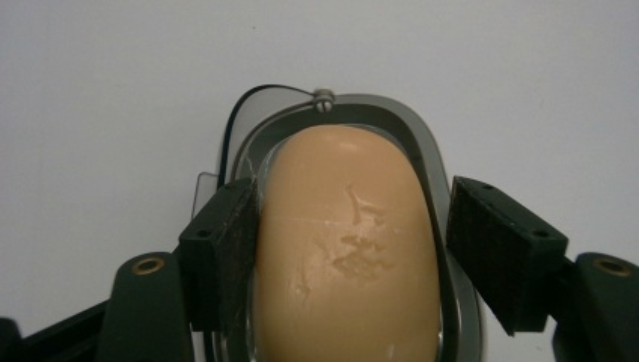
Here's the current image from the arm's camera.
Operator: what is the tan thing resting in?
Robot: a grey rounded container
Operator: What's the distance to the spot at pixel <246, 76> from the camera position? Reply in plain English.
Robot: That's 8.4 inches.
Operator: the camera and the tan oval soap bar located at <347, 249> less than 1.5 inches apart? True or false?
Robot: false
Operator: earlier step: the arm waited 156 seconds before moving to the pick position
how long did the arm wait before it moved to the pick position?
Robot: 156 seconds
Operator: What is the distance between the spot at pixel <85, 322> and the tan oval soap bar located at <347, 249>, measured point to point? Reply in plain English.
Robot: Roughly 2.1 inches.
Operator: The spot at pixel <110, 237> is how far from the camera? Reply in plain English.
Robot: It's 6.0 inches away.
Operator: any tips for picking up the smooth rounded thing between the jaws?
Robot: squeeze it gently and evenly from both sides so it doesn't slip or get more marks on it.
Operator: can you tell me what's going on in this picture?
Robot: a gripper with two dark jaws is positioned around a smooth tan oval object in a grey container. there's a thin dark cord or wire running to a small screw-like fitting at the container's top edge. everything is on a plain pale surface.
